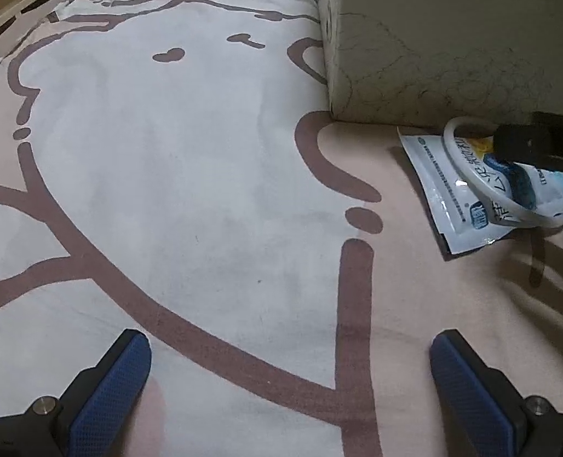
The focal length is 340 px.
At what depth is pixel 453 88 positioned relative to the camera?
0.497ft

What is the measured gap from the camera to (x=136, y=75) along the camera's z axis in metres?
0.20

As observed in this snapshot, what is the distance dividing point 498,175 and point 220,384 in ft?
0.47

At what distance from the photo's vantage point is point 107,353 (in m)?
0.08

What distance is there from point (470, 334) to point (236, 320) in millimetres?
81

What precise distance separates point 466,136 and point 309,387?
151 mm

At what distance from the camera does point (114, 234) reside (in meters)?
0.13

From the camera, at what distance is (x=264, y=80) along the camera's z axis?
0.20 m

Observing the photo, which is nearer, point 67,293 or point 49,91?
point 67,293

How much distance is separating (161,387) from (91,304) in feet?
0.14

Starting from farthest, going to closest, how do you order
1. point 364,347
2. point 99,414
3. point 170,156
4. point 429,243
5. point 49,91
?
1. point 49,91
2. point 170,156
3. point 429,243
4. point 364,347
5. point 99,414

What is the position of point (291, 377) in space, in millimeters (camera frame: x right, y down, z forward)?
(3, 45, 94)

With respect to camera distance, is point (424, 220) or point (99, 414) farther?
point (424, 220)

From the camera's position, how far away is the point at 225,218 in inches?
5.17

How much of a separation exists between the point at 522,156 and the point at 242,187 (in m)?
0.12

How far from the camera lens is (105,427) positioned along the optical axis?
0.224 ft

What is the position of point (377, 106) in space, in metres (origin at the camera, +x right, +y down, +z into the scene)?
(0.051, -0.066, 0.168)

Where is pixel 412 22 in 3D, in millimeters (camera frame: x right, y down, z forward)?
(59, -95, 125)

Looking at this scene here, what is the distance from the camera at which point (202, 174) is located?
0.15 meters

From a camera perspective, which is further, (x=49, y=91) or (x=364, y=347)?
(x=49, y=91)

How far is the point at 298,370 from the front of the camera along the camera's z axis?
0.10 meters

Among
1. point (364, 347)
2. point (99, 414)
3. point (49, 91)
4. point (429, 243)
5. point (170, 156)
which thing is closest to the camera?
point (99, 414)

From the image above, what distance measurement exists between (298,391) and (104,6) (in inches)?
16.38
